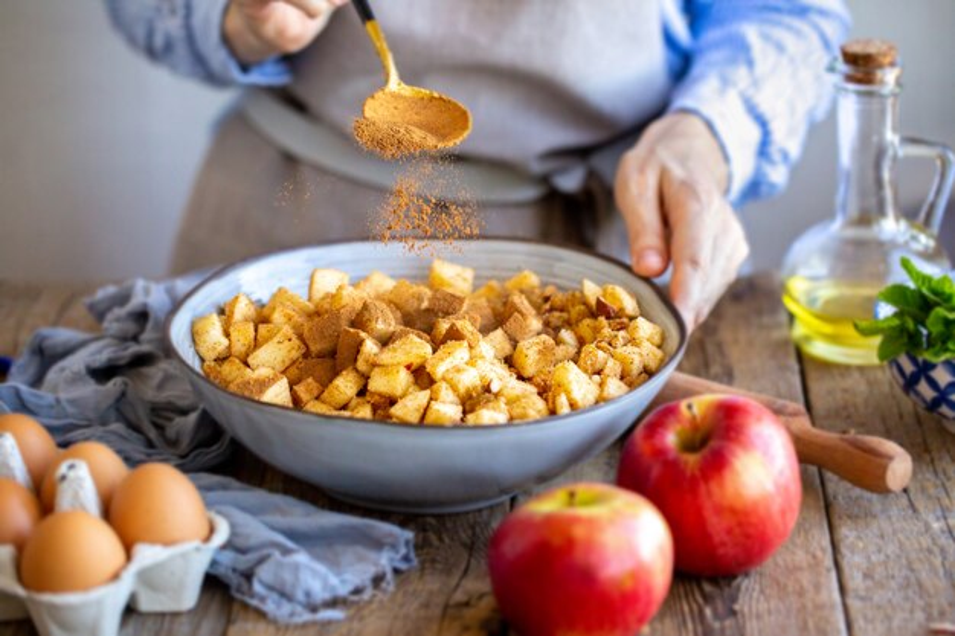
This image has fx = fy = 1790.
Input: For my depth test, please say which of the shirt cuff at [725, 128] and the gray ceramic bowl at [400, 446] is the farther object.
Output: The shirt cuff is more distant.
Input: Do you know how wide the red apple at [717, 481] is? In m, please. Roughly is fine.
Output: Somewhere near 0.08 m.
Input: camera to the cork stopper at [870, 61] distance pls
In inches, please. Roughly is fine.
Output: It's about 39 in away.
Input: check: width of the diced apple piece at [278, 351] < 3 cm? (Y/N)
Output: Y
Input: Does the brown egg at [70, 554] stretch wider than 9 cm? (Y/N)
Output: N
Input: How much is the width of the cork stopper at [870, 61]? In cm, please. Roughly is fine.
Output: roughly 3 cm
